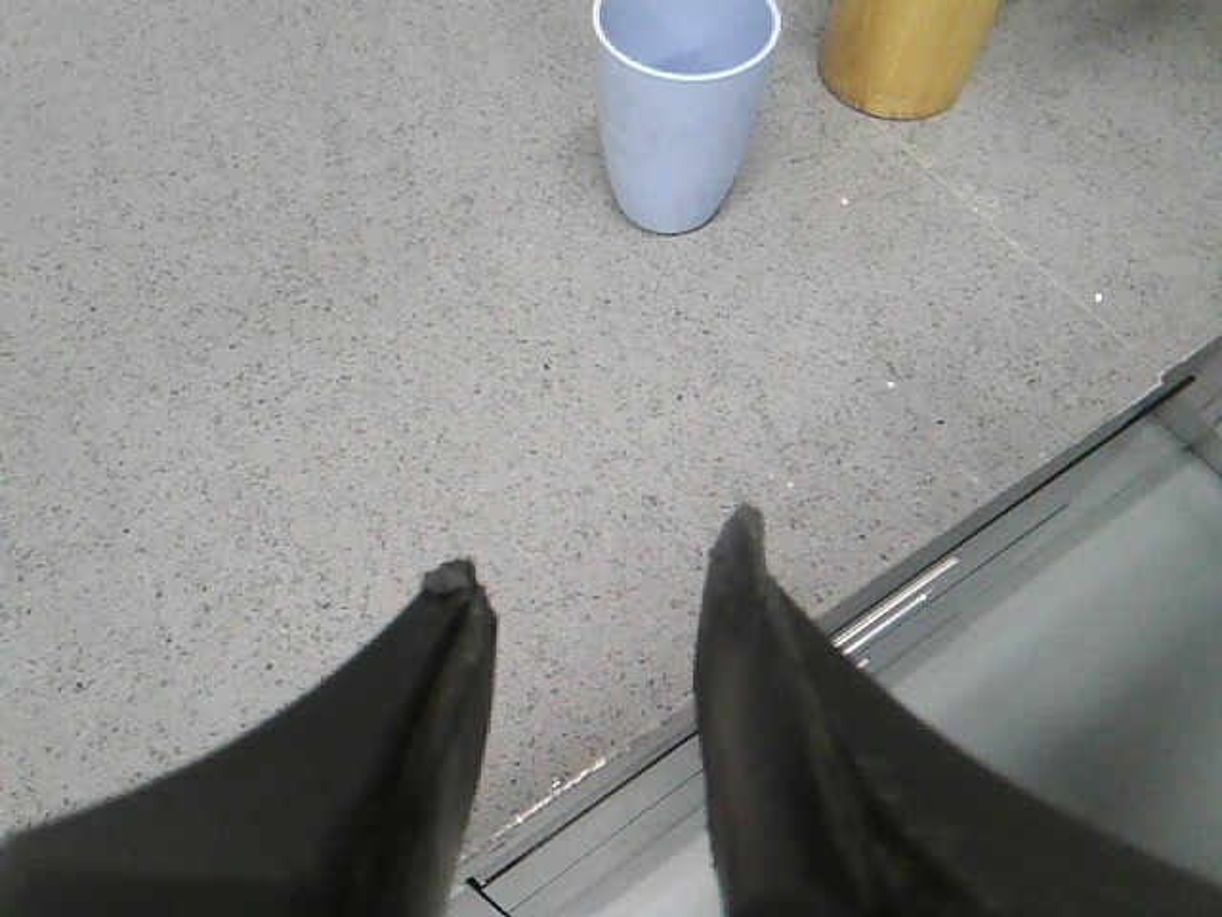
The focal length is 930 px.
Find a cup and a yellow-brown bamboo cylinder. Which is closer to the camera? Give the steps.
Cup: at (680, 172), depth ≈ 42.1 cm
Yellow-brown bamboo cylinder: at (898, 56), depth ≈ 48.3 cm
Compare the depths: 42.1 < 48.3
Closer to the camera: cup
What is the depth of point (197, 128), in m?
0.503
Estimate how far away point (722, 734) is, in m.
0.108
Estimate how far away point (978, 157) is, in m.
0.500
